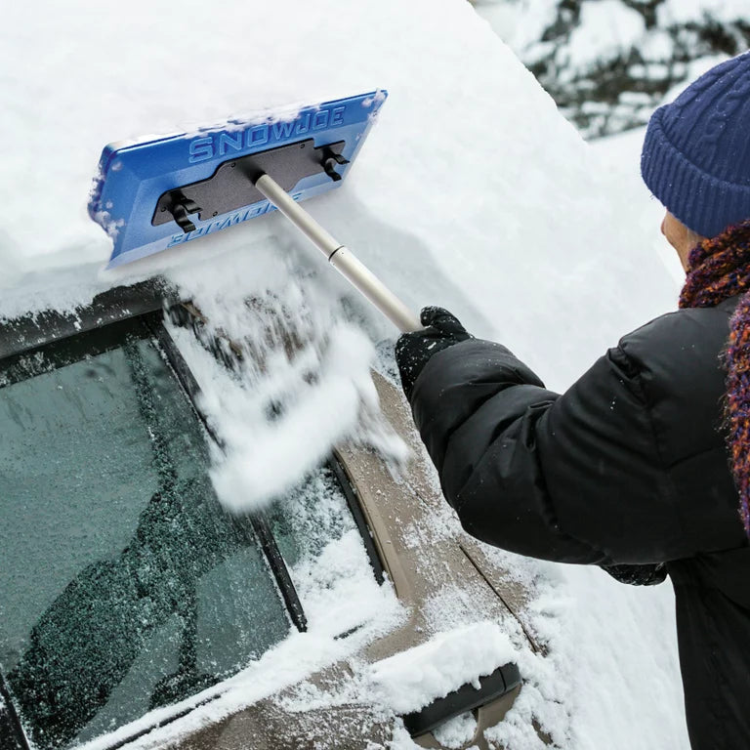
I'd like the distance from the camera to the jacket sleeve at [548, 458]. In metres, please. 1.460
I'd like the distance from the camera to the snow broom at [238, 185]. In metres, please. 1.950
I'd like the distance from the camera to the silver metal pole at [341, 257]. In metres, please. 1.918
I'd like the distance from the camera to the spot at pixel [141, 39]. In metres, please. 1.960
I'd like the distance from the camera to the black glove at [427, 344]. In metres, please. 1.745
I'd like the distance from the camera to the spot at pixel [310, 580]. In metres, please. 1.743
